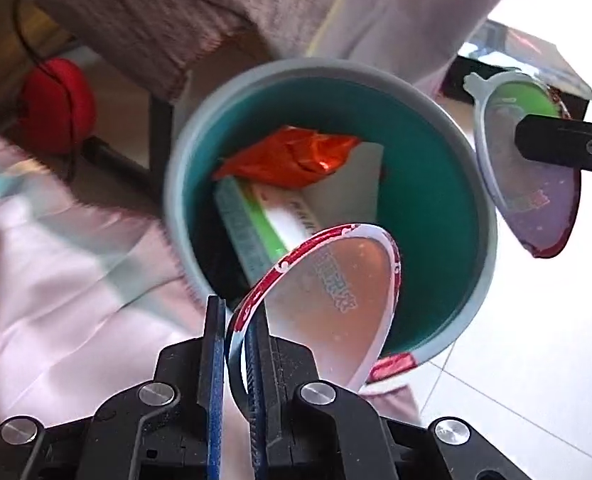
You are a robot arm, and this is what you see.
[INFO] point (152, 74) depth estimate: 32 cm
[INFO] camera distance point (109, 232) minus point (336, 450): 12 cm
[INFO] point (50, 460) z-depth: 6 cm
[INFO] depth to point (216, 344): 10 cm
[INFO] point (25, 389) distance from viewpoint: 13 cm
[INFO] point (203, 206) z-depth: 34 cm
